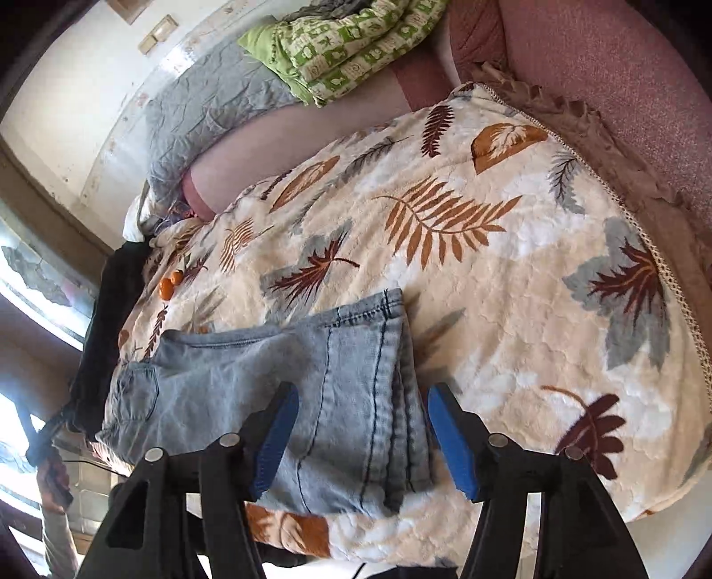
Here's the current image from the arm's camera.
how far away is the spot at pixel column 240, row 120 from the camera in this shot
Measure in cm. about 51 cm
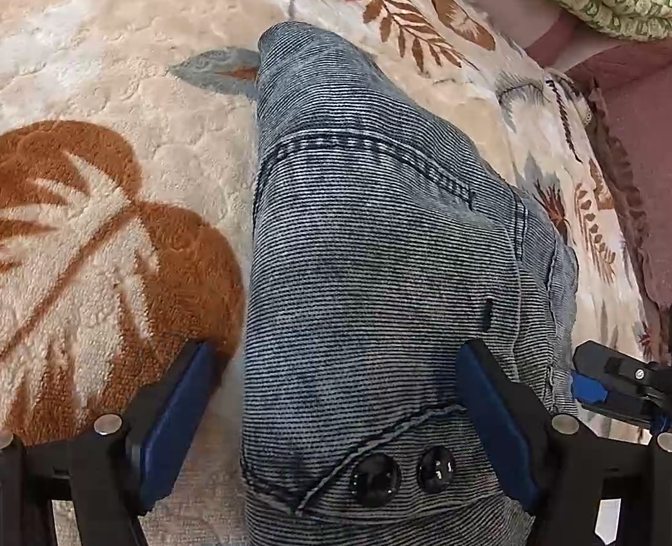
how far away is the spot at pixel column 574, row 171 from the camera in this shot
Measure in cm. about 46 cm
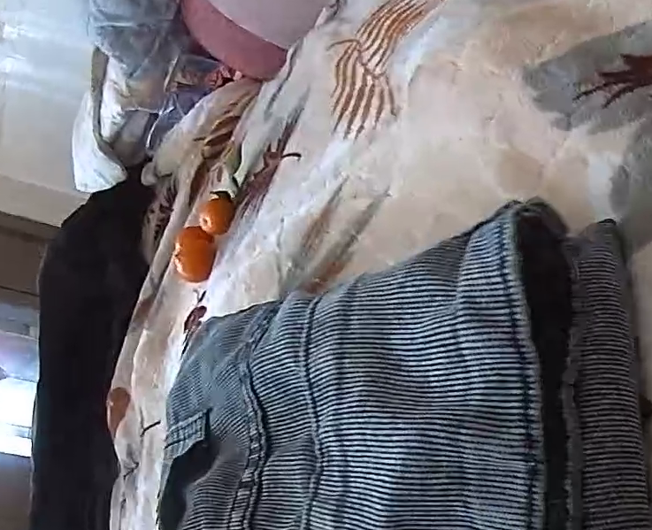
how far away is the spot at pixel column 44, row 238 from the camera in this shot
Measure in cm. about 137 cm
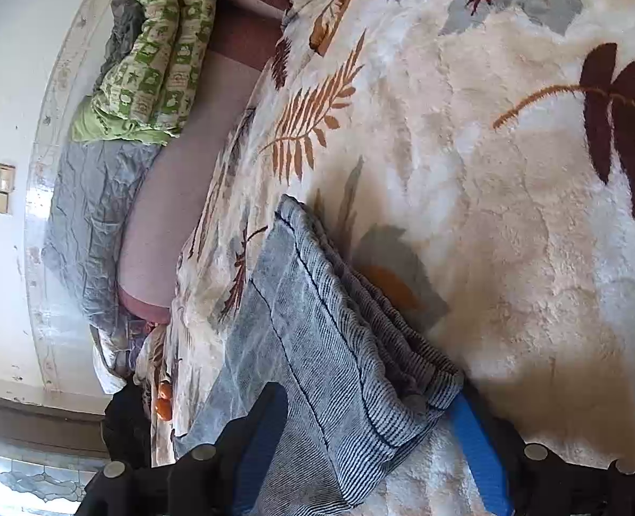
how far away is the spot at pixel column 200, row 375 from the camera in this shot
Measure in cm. about 42 cm
